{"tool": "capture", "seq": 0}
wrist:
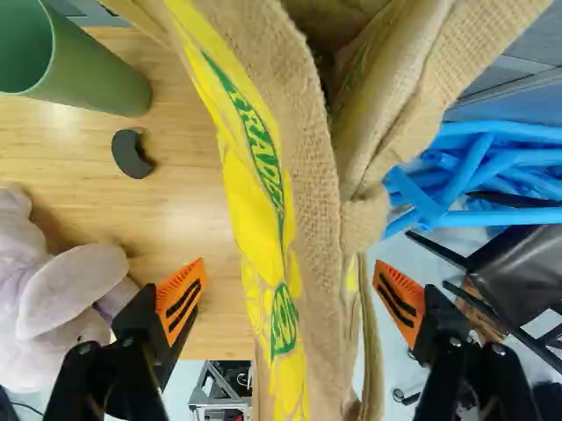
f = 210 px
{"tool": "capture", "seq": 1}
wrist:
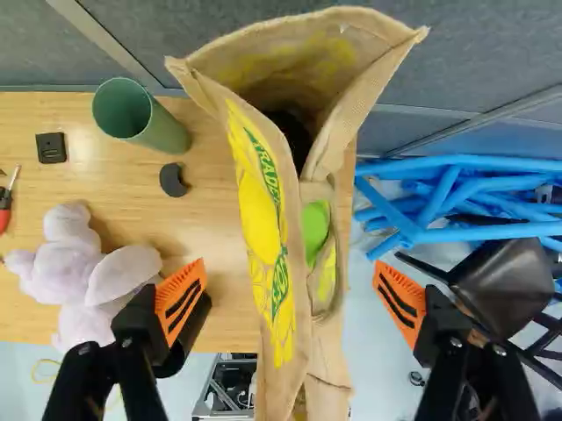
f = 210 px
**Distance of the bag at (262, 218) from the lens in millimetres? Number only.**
351

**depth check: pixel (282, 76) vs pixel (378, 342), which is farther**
pixel (378, 342)

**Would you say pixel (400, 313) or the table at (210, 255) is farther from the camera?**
table at (210, 255)

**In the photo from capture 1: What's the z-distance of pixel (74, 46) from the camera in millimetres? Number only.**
348

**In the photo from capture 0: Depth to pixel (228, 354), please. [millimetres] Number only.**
455

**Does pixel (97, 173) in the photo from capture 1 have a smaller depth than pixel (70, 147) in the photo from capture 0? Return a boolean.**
false

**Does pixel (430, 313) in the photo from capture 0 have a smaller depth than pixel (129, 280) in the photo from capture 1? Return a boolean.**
true

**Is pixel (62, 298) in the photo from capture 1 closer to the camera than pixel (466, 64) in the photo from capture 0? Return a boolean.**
false

